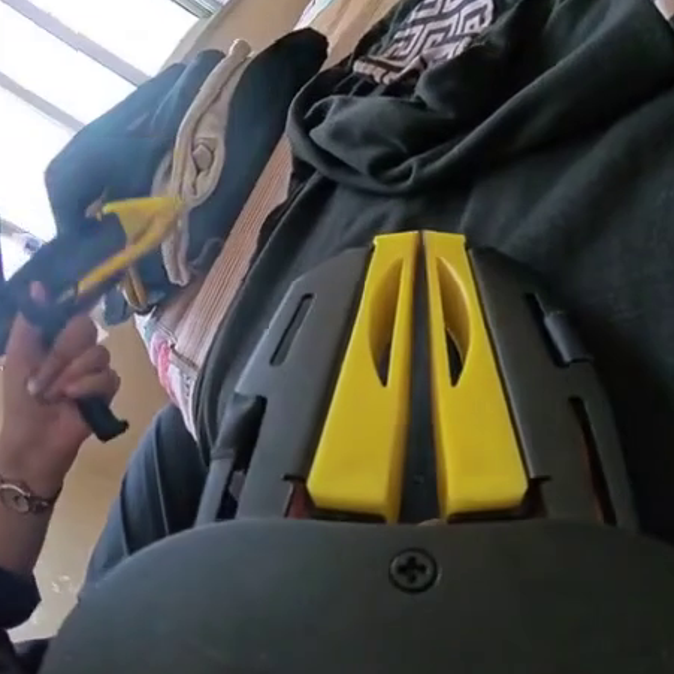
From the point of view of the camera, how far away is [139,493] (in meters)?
0.471

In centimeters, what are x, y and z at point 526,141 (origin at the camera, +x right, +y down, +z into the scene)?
(6.7, -6.9, 12.8)

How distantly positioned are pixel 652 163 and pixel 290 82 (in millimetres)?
495

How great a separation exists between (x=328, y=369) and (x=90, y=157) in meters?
0.560

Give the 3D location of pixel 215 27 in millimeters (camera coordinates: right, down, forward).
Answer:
(-530, -1159, 1329)

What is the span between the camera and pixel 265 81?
18.61 inches

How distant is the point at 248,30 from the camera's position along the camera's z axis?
1.371m

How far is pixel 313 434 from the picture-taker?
0.075 meters

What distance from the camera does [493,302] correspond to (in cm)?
8.9

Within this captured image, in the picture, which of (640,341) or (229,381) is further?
(229,381)

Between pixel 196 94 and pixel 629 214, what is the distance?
53.6cm

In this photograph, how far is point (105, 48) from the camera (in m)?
1.337

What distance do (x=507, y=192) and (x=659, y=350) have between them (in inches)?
3.31

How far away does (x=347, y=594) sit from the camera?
0.163ft

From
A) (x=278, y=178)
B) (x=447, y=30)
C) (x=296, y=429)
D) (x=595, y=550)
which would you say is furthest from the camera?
(x=278, y=178)

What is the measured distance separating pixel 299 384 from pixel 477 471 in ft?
0.118

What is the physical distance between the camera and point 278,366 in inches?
3.37

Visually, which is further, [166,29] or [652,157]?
[166,29]

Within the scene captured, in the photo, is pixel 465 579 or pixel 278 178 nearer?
pixel 465 579

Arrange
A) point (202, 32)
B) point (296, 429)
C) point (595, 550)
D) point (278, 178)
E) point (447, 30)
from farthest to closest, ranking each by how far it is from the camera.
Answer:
point (202, 32)
point (278, 178)
point (447, 30)
point (296, 429)
point (595, 550)

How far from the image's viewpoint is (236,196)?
459 mm

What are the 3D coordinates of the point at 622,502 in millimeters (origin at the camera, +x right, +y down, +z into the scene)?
(44, 30, 57)

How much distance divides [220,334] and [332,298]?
21.7 centimetres
